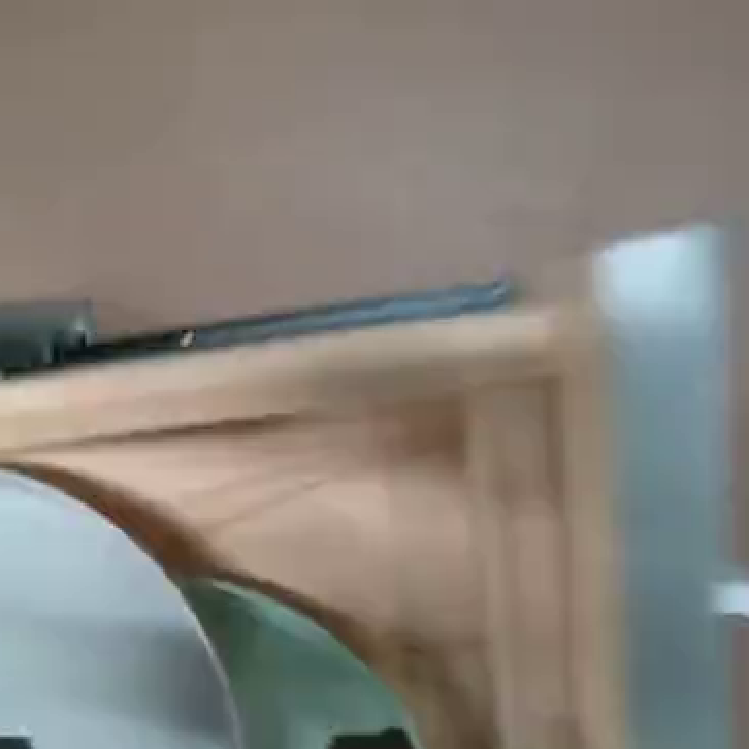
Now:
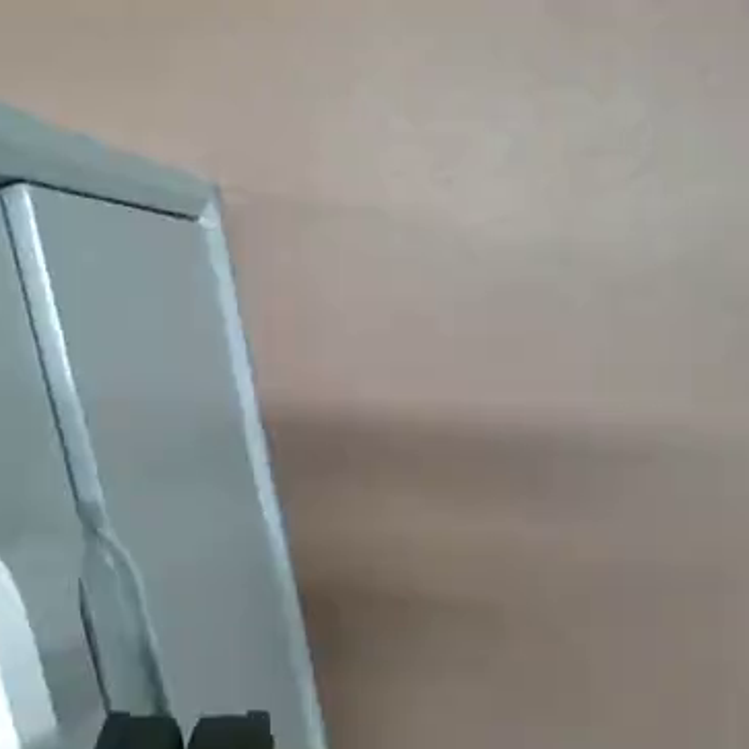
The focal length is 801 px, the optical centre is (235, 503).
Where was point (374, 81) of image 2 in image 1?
[204, 240]
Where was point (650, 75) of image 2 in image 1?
[403, 257]
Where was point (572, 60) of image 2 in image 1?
[348, 240]
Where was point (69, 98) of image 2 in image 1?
out of view
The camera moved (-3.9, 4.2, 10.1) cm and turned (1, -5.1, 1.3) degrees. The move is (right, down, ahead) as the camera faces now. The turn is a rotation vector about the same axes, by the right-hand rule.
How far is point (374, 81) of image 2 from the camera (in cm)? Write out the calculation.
Same point in image 1: (204, 240)
Lens distortion: small
Without the rotation = (204, 240) rotated by (-1, 5.1, -1.3) degrees = (270, 255)
Disparity in y = 255 − 81 = 174 px
Pixels from centre = 255 − 503 = -248 px
Depth = (focal length × move down − pixels from centre × move ahead) / disparity = (801 × 4.2 − (-248) × 10.1) / 174 = (3364.2 − (-2504.8)) / 174 = 5869 / 174 = 33.7 cm
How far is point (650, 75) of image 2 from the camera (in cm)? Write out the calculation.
Same point in image 1: (403, 257)
Lens distortion: small
Without the rotation = (403, 257) rotated by (-1, 5.1, -1.3) degrees = (472, 262)
Disparity in y = 262 − 75 = 187 px
Pixels from centre = 262 − 503 = -241 px
Depth = (focal length × move down − pixels from centre × move ahead) / disparity = (801 × 4.2 − (-241) × 10.1) / 187 = (3364.2 − (-2434.1)) / 187 = 5798.3 / 187 = 31.0 cm
